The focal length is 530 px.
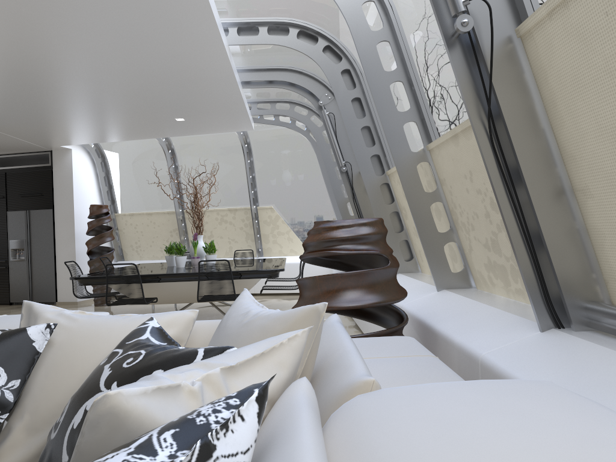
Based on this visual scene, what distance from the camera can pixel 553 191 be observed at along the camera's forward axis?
210 centimetres

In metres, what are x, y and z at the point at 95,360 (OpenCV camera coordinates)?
(-0.65, 0.39, 1.63)

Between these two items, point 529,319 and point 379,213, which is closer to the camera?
point 529,319

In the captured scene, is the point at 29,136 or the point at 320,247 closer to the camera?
the point at 320,247

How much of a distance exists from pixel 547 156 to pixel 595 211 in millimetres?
286

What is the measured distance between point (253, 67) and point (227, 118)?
138cm

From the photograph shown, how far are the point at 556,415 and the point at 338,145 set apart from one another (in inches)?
237

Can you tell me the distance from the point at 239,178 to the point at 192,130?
1.89 meters

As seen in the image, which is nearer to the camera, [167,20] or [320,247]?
[320,247]

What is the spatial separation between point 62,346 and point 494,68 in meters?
1.85

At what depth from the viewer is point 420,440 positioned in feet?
2.60

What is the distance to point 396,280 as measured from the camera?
299 centimetres

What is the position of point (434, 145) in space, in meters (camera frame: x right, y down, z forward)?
(0.82, -0.56, 3.49)

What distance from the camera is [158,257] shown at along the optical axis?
11151 mm

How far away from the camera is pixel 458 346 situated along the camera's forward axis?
2.46 metres

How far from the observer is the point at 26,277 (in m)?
10.1

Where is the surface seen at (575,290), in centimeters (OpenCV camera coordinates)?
(105, 23, 210)

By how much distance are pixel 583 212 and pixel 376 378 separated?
1.05 metres

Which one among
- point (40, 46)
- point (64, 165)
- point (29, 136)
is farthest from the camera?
point (64, 165)

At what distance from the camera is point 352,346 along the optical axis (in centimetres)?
144

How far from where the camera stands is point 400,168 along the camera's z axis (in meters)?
3.71

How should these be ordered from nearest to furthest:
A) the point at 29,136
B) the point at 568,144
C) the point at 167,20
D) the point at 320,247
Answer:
the point at 568,144 → the point at 320,247 → the point at 167,20 → the point at 29,136

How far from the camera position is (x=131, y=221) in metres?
11.0
